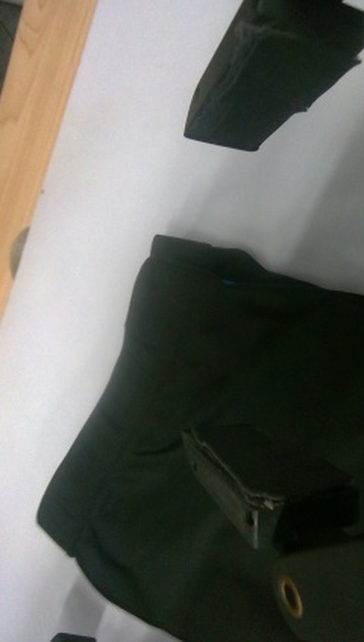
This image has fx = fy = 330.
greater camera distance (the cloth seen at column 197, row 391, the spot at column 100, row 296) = The spot at column 100, row 296
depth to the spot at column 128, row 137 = 0.178 m
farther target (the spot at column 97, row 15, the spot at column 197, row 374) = The spot at column 97, row 15
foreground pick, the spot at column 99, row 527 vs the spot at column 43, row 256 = The spot at column 99, row 527
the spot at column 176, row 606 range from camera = 0.154 m
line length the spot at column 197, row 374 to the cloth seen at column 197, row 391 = 0.007 m
